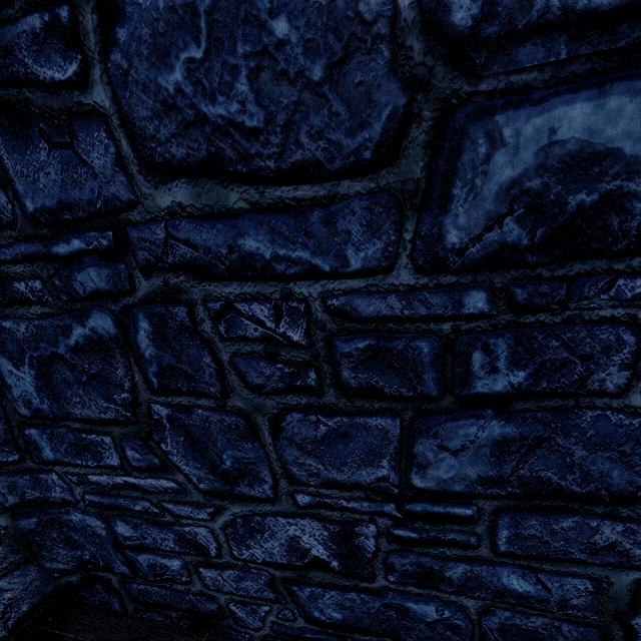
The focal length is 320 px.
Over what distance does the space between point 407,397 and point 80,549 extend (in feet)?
10.9

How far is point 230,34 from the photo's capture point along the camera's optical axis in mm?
1198

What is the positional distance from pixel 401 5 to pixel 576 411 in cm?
175

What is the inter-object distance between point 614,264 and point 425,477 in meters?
1.32

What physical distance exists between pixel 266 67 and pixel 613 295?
5.24 ft

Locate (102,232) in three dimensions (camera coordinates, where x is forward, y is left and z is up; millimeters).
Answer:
(1626, 1105, 445)

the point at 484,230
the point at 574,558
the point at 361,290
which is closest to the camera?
the point at 484,230

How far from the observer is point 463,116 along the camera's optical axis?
114 centimetres

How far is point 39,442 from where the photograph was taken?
94.4 inches

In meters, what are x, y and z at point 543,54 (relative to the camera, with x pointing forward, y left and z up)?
(1.04, -0.72, 0.86)

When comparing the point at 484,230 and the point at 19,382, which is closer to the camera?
the point at 484,230

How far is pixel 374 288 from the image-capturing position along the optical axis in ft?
4.72

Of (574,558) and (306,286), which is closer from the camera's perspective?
(306,286)

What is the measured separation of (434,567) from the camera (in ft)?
6.59

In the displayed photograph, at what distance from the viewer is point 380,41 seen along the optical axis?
3.66ft

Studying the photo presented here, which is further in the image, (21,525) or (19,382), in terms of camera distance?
(21,525)

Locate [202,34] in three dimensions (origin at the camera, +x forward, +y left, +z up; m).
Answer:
(1.22, 0.45, 1.09)

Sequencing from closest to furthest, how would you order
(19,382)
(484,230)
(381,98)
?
(381,98), (484,230), (19,382)

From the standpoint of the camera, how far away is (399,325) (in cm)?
148

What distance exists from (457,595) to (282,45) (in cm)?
309

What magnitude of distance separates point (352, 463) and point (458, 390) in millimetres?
747

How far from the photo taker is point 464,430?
1.61 m

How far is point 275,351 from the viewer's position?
5.48ft
